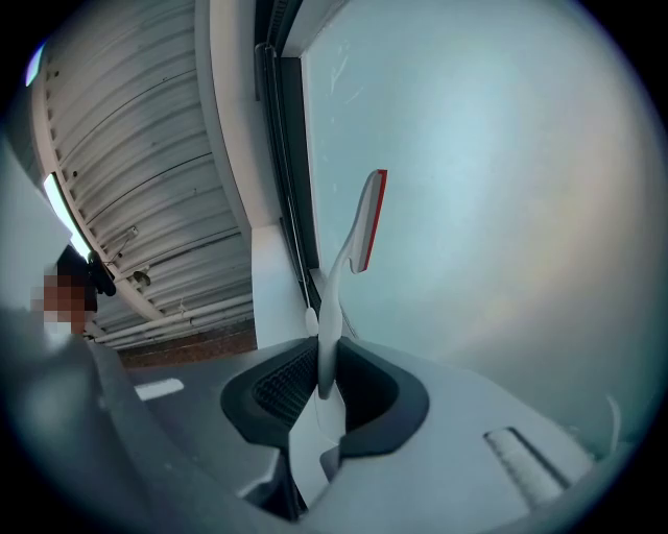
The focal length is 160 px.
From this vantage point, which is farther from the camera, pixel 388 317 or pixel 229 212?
pixel 229 212

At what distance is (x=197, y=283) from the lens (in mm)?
1500

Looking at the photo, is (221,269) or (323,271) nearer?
(323,271)

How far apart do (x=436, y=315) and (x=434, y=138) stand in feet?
0.542

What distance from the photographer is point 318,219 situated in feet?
1.651

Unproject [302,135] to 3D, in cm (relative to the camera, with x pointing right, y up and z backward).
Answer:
(-7.6, 34.0, -35.1)

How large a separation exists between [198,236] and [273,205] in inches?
33.64

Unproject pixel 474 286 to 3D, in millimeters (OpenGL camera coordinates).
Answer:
(112, -19, -97)

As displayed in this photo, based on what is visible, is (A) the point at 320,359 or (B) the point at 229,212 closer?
(A) the point at 320,359

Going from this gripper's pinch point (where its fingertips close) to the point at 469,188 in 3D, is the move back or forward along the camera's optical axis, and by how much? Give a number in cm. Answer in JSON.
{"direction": "back", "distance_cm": 2.5}

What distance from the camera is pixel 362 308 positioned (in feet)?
1.161

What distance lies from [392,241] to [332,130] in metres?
0.227

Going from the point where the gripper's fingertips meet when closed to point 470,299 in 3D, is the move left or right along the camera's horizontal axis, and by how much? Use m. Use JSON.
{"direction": "right", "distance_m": 0.122}

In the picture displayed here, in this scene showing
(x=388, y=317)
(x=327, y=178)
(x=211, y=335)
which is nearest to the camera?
(x=388, y=317)

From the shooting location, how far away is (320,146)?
303mm

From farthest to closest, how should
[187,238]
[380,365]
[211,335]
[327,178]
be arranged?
1. [211,335]
2. [187,238]
3. [327,178]
4. [380,365]

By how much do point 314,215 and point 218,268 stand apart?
5.094ft

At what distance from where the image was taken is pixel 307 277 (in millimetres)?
685

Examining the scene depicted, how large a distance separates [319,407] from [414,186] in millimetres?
625

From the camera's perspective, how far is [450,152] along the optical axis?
84mm

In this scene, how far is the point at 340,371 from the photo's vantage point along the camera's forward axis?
9.2cm

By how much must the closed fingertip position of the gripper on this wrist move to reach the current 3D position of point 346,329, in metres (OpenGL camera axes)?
(0.059, -0.178, -0.402)

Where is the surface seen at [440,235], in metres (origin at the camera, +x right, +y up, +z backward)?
(0.095, 0.023, -0.118)

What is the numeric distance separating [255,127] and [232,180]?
1.278 ft

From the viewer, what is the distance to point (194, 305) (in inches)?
60.03

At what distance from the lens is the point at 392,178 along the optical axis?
0.496ft

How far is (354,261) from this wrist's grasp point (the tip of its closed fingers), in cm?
6.3
